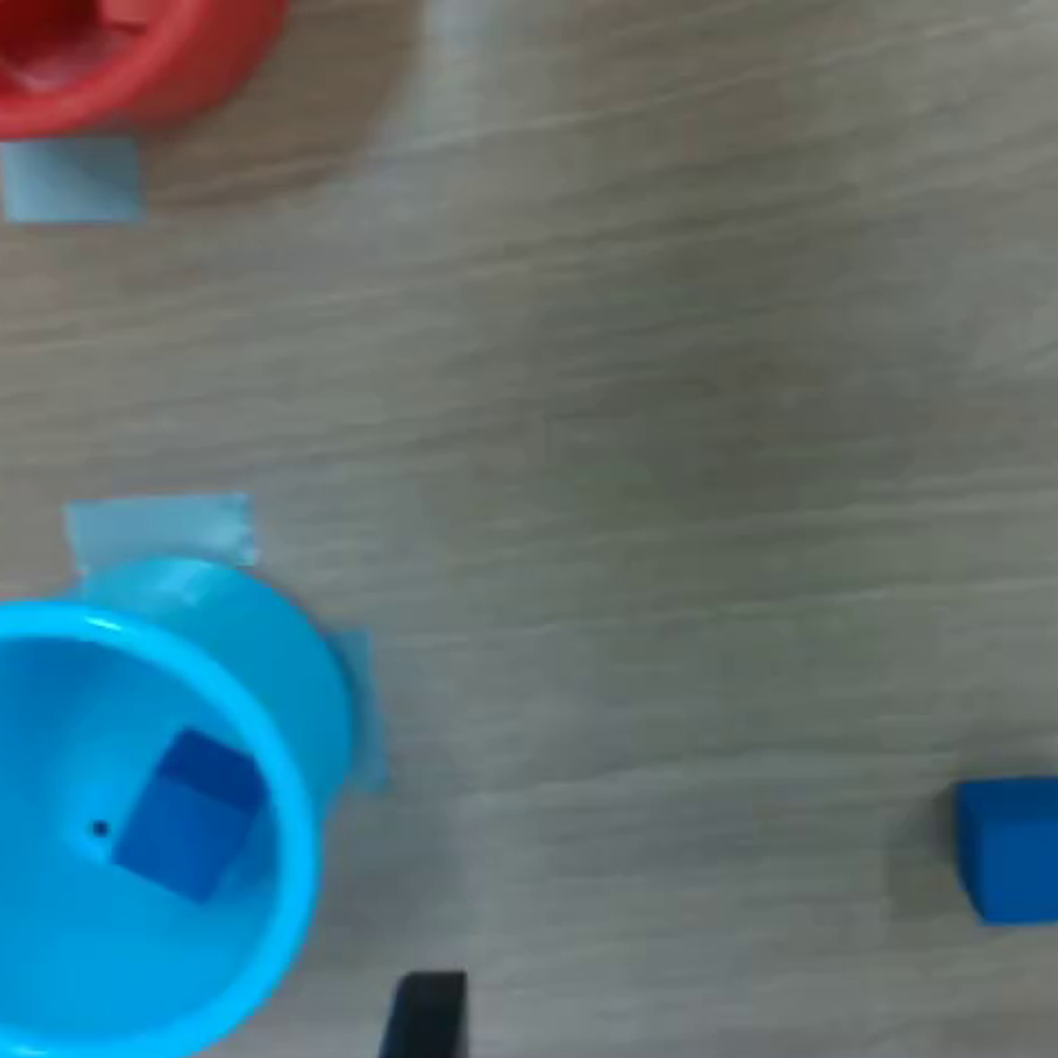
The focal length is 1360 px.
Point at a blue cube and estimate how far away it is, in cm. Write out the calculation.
Pixel: (1023, 829)
Endpoints: (1025, 778), (1025, 923)
Span in the image = 923 - 778 = 145 px
True span ≈ 3.4 cm
Distance = focal length · true span / span in the image = 1360 · 3.4 / 145 = 31.9 cm
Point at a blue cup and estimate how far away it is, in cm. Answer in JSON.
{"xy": [27, 725], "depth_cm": 32.5}
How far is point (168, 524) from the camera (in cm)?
32.8
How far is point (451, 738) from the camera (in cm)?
33.6
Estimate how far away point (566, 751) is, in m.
0.336
